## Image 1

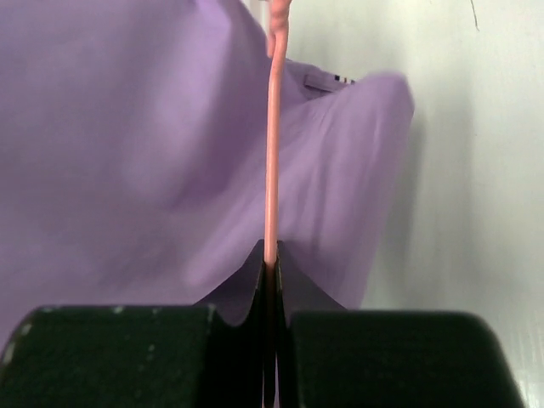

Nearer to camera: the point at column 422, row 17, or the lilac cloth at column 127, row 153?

the lilac cloth at column 127, row 153

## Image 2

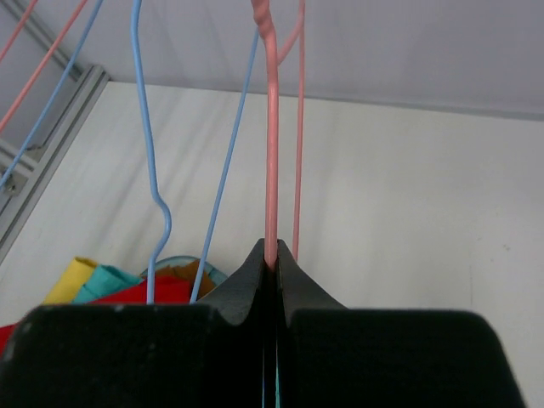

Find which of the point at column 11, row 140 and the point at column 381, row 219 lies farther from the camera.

the point at column 11, row 140

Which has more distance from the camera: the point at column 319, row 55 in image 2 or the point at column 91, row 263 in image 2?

the point at column 319, row 55 in image 2

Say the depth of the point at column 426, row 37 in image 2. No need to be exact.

49 cm

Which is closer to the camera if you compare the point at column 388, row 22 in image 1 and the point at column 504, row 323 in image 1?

the point at column 504, row 323 in image 1

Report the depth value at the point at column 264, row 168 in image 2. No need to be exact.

60 cm

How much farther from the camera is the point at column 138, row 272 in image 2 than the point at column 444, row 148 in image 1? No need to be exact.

31 cm

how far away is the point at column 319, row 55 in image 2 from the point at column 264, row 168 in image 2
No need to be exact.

22 cm

